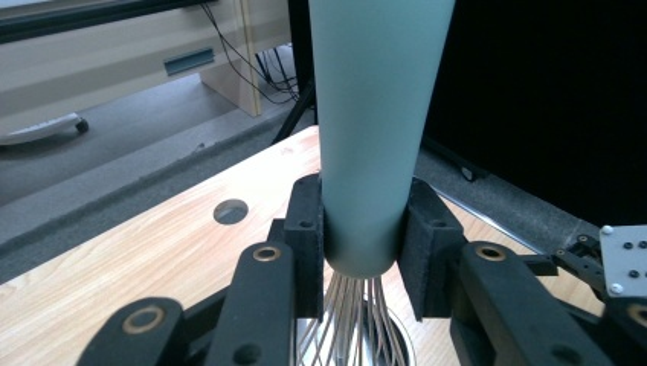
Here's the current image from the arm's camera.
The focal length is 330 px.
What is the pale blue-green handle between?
The black gripper fingers
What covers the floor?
Grey carpet
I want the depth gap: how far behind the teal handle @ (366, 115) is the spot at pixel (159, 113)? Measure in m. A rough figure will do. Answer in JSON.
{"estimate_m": 1.7}
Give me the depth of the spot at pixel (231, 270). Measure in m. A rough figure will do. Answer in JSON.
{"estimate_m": 0.4}
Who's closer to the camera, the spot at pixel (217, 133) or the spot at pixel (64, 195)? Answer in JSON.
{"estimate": "spot at pixel (64, 195)"}
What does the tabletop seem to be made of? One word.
Wood
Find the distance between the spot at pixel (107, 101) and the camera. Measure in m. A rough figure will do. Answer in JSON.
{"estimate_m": 1.2}
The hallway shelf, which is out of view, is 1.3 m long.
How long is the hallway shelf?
1.3 m
